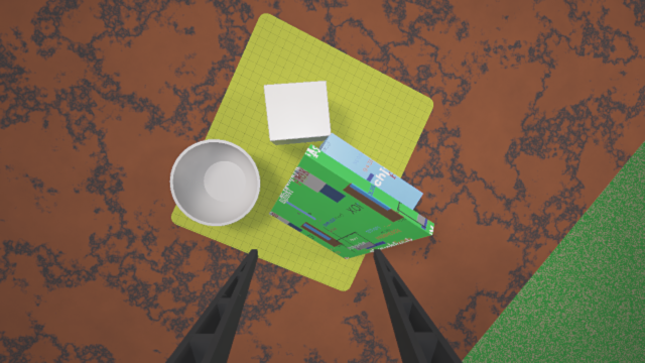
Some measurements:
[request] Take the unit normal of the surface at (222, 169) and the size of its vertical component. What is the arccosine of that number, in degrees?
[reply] 0
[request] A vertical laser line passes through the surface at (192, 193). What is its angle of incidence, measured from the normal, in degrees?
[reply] 52
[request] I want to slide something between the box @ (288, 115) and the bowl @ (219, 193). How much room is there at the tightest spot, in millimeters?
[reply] 30
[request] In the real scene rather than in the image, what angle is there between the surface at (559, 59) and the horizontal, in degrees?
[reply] 0
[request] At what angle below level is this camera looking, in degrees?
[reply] 84
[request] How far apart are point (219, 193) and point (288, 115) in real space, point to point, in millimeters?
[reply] 138
